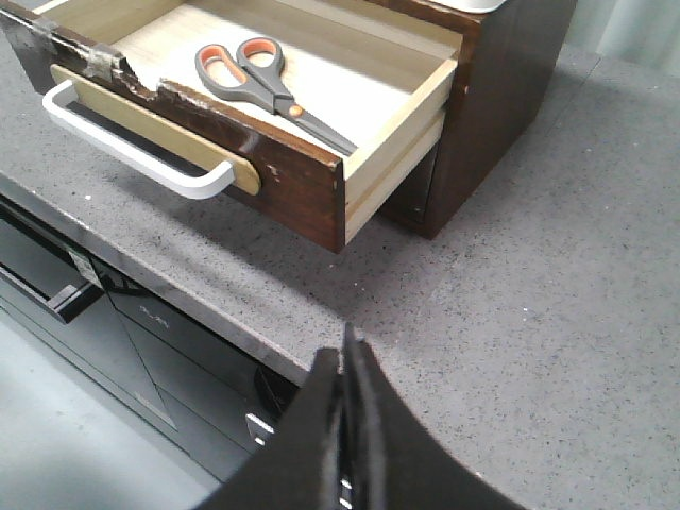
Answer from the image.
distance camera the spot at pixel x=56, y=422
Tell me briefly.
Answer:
The spot at pixel x=56, y=422 sits about 1247 mm away.
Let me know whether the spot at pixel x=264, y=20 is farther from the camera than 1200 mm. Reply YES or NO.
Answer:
NO
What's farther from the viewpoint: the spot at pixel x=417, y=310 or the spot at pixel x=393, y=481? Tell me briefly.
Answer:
That would be the spot at pixel x=417, y=310.
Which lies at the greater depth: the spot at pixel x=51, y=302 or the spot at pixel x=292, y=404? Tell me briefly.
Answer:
The spot at pixel x=51, y=302 is deeper.
